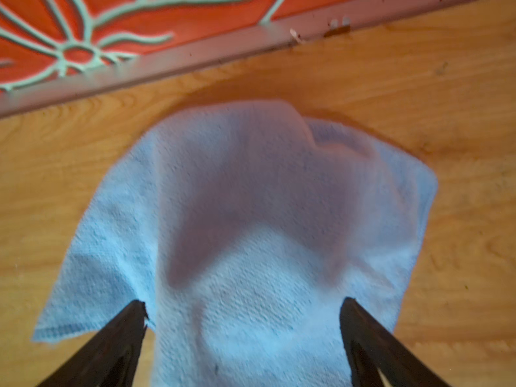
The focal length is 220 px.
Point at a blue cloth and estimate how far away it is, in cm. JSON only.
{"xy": [275, 199], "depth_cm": 12.1}
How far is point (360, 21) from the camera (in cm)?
16.2
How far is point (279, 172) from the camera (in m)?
0.122
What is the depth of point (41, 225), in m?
0.176
